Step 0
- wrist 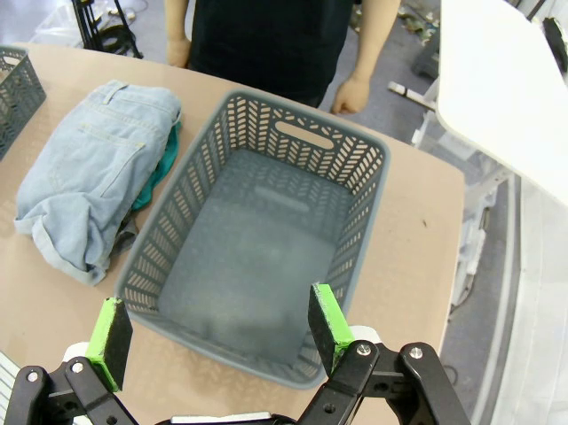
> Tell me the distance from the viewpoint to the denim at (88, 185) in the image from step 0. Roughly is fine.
About 15 in.
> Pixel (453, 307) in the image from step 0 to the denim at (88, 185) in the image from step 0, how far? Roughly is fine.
About 60 in.
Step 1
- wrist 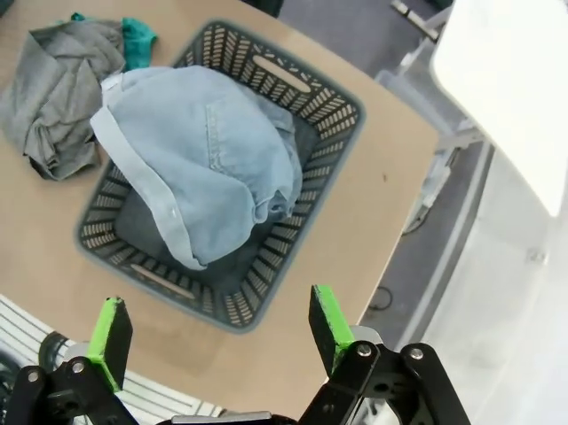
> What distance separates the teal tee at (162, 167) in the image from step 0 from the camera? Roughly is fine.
About 18 in.
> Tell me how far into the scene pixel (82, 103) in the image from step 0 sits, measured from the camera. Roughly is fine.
About 17 in.
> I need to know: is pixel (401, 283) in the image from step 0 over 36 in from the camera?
No.
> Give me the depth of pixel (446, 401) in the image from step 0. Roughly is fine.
About 3 in.
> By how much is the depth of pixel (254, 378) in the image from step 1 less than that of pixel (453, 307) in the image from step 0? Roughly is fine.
35 in.
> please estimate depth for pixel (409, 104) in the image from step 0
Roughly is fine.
About 70 in.
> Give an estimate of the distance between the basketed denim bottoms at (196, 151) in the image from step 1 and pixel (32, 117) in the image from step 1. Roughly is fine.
About 10 in.
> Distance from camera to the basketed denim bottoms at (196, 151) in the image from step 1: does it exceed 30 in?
No.
